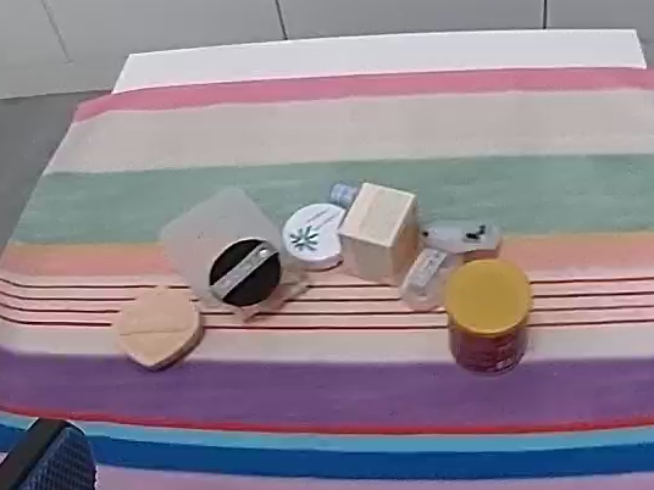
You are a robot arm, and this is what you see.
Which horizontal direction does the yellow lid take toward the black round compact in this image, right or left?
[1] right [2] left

2

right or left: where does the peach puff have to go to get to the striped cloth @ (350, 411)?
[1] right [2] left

1

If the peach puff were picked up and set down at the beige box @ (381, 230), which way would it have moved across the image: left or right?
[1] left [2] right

2

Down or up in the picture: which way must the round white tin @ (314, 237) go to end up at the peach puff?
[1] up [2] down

2

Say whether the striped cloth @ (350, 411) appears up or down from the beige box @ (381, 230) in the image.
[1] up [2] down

2

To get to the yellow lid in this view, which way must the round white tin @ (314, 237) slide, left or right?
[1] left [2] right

2

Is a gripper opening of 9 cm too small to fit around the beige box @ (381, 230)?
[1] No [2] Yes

1

